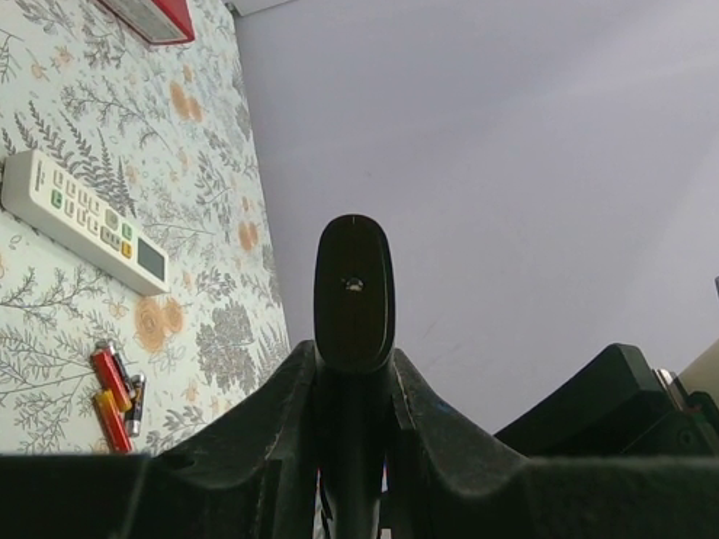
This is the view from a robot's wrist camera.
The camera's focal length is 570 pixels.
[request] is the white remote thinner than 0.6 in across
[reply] No.
